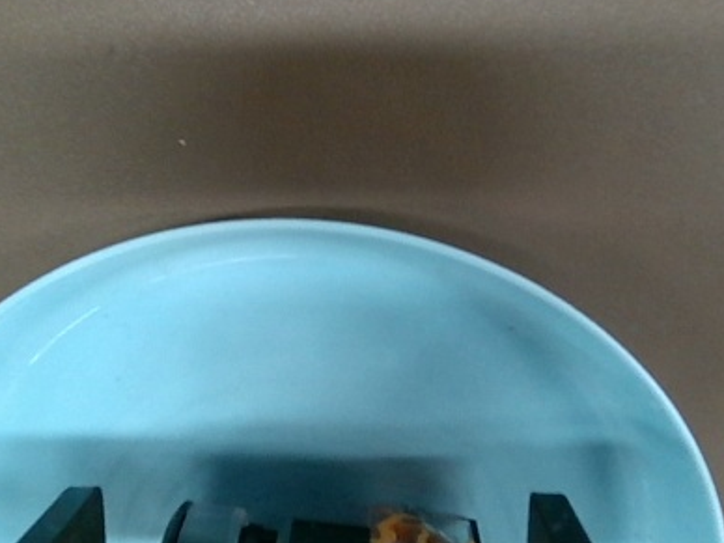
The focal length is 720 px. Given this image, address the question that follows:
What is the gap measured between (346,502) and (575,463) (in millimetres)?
53

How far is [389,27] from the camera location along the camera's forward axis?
0.444 ft

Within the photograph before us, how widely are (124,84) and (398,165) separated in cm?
5.6

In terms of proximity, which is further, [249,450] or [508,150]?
[249,450]

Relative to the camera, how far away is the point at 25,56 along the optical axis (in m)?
0.14

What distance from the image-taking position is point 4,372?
148 mm

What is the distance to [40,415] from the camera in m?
0.16

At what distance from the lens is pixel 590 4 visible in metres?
0.13

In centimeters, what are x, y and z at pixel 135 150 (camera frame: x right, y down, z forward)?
(-4.5, -2.4, 14.4)

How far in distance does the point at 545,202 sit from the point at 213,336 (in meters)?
0.07

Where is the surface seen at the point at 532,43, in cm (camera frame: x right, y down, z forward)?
(3.3, -4.3, 13.6)

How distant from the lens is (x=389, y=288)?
14.6cm

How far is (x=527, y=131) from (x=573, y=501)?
8.5 cm

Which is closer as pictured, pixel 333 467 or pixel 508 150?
pixel 508 150

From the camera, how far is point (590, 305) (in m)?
0.15

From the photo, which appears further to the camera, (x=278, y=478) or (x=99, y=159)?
(x=278, y=478)

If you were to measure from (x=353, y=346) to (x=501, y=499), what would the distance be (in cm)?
5.1

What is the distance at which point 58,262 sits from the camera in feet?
0.50

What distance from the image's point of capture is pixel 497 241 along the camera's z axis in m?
0.15

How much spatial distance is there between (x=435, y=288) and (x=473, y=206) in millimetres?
19

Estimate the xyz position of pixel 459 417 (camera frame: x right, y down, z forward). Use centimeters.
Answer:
(2.1, 3.2, 15.9)
